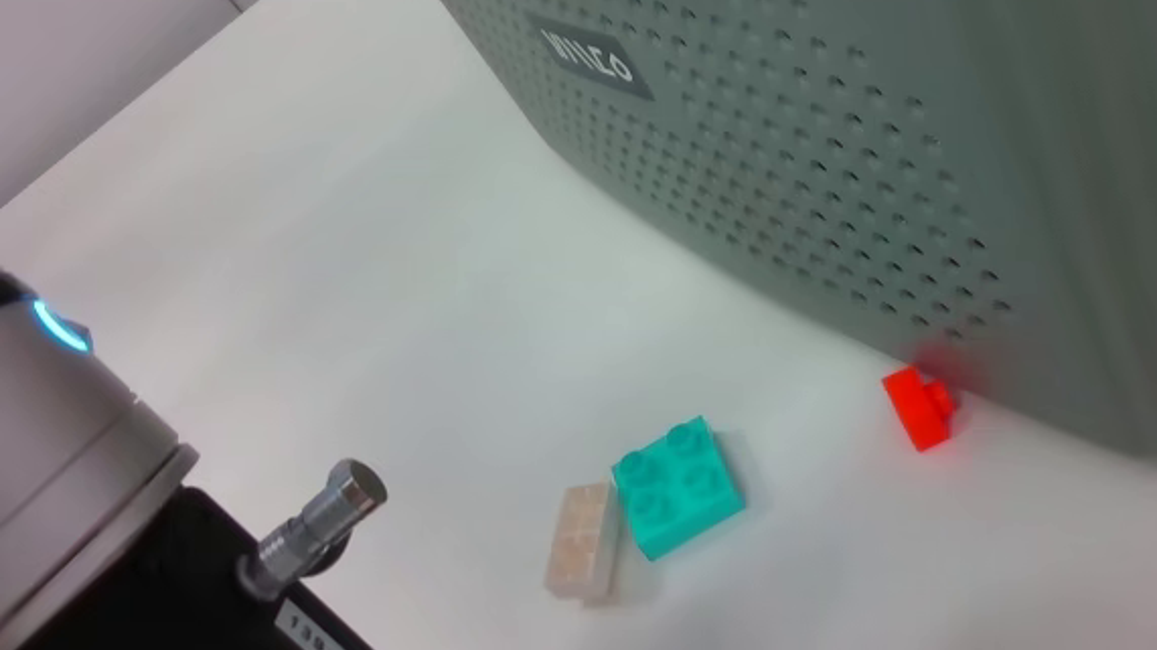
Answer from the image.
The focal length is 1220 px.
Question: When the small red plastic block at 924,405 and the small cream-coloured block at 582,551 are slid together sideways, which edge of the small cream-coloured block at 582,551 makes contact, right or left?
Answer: right

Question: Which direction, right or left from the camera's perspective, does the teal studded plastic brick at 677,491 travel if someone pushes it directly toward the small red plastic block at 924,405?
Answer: right

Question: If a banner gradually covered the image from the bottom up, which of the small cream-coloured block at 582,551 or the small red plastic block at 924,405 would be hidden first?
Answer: the small cream-coloured block

